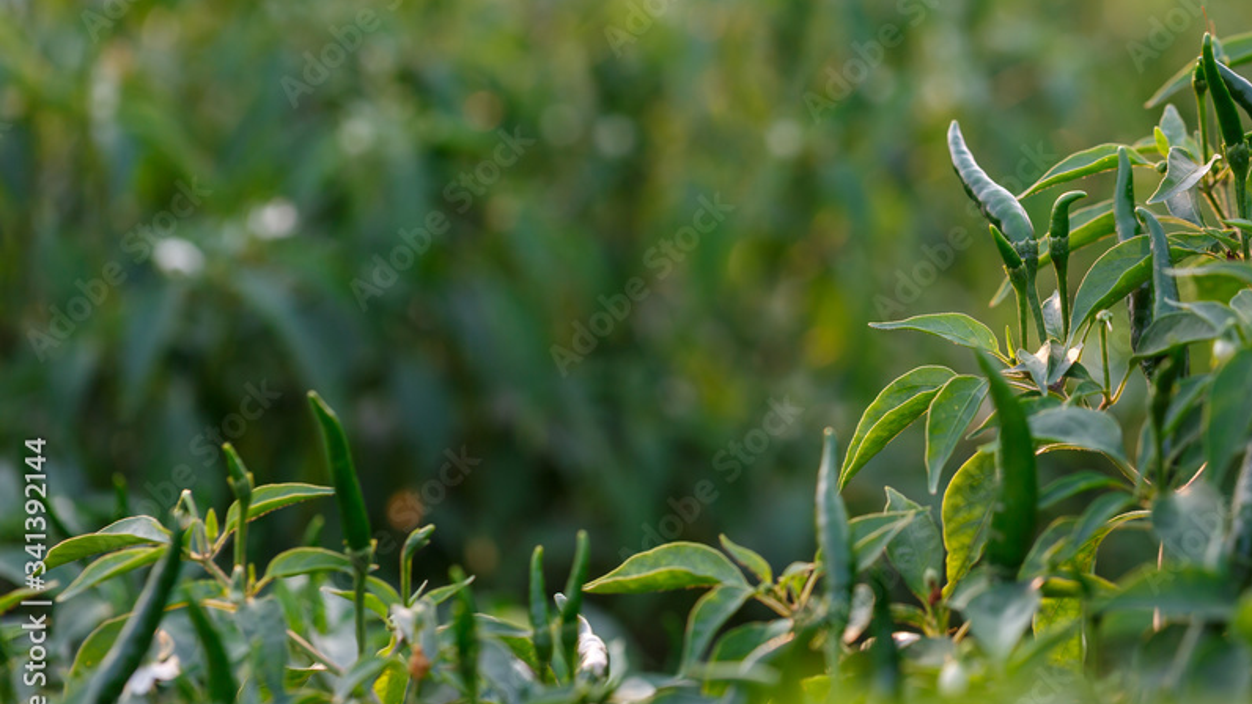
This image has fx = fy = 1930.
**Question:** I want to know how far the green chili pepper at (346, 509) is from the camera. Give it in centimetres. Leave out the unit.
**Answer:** 52.9

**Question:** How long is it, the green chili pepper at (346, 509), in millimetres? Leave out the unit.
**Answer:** 73

